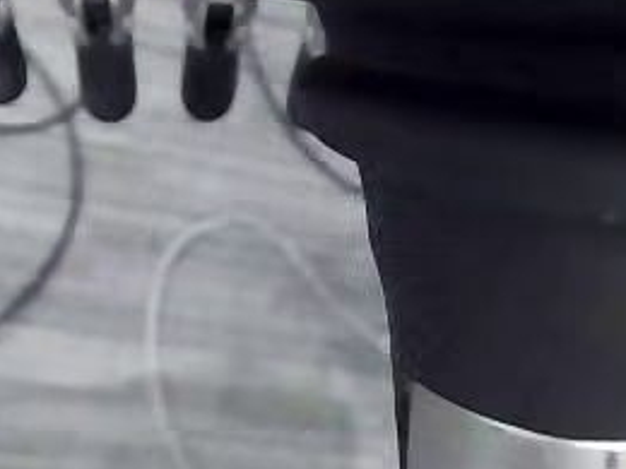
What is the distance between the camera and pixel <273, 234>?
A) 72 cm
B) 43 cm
A)
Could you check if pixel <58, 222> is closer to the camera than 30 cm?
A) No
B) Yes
A)
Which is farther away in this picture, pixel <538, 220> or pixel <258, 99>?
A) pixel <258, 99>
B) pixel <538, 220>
A)
